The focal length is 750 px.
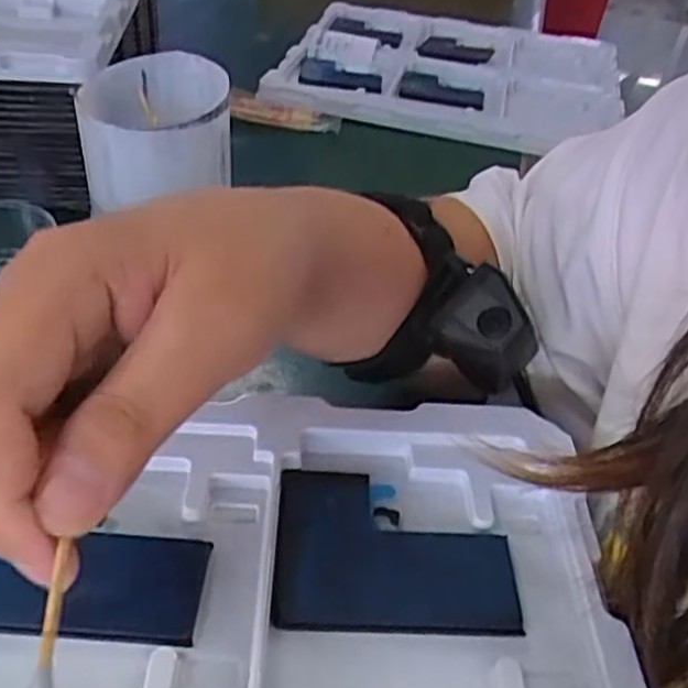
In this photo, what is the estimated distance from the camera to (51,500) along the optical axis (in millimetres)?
166

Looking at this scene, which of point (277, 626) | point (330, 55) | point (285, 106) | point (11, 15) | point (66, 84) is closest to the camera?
point (277, 626)

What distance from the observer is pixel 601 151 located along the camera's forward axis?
0.297 meters

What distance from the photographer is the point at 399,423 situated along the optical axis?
286mm

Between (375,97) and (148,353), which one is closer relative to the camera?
(148,353)

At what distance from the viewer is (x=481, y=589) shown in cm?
24.1

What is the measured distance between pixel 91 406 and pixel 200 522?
99 millimetres

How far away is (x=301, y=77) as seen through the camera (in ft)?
2.281

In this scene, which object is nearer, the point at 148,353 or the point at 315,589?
the point at 148,353

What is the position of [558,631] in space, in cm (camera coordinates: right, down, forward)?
(6.6, 8.8, 23.2)

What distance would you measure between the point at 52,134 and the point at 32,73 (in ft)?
0.128

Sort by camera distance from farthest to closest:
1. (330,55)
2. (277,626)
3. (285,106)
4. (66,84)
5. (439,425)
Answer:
1. (330,55)
2. (285,106)
3. (66,84)
4. (439,425)
5. (277,626)

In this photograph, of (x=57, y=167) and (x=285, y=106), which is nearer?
(x=57, y=167)

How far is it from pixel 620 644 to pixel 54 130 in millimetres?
416

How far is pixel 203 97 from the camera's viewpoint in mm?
472

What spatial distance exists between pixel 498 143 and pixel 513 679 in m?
0.504

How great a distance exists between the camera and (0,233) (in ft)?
1.382

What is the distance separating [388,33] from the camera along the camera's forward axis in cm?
80.4

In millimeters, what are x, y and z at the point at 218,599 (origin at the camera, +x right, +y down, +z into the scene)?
(-40, 81, 240)

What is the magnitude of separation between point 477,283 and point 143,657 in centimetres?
16.2

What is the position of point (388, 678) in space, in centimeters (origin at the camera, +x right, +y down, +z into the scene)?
(1.3, 9.9, 22.3)

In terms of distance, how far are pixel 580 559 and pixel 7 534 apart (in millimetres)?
171

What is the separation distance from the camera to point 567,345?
30.0 centimetres
